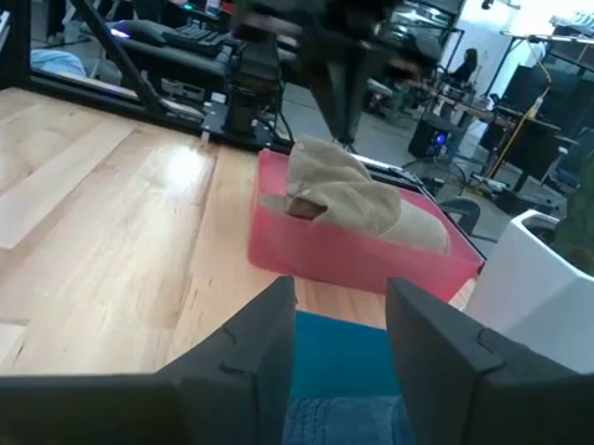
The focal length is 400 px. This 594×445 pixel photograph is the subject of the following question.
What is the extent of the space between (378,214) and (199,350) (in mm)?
368

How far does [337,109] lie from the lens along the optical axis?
1.088 ft

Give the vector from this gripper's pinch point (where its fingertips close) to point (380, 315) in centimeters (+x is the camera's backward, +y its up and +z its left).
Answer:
(-29.7, -7.6, -7.2)

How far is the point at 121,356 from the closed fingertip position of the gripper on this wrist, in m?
0.224

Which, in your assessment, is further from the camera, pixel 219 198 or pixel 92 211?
pixel 219 198

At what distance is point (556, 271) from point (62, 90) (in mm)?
727

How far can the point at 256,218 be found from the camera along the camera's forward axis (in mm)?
391

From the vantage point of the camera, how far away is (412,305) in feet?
0.280

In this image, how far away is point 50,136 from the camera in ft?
1.738

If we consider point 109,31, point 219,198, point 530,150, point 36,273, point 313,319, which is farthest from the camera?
point 530,150

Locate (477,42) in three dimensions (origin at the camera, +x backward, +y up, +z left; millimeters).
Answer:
(-4063, 1856, -1858)

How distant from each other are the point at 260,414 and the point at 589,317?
31.7cm

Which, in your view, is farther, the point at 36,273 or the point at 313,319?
the point at 36,273

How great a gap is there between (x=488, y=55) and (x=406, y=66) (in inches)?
173.92

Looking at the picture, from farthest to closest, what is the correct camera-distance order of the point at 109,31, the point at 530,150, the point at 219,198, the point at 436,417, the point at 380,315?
the point at 530,150 → the point at 109,31 → the point at 219,198 → the point at 380,315 → the point at 436,417

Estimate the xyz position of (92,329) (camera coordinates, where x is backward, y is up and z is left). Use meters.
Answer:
(-0.286, -0.076, 0.145)

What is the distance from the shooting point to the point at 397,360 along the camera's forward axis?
9.5 cm

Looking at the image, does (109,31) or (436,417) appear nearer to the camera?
(436,417)

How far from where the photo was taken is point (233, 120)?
2.322 feet

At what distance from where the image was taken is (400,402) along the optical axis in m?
0.228

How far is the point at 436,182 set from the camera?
2761 mm

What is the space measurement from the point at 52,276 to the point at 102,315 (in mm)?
58

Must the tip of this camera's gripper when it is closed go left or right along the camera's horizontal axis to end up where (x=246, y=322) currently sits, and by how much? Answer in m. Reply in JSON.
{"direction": "left", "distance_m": 0.023}

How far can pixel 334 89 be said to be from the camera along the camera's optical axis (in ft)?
1.077

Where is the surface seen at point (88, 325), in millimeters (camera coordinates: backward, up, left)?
(-288, -74, 149)

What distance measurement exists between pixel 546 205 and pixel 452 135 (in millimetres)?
1075

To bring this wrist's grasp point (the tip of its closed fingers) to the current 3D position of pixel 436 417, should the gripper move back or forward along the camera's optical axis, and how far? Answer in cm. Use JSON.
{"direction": "back", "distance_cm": 3.4}
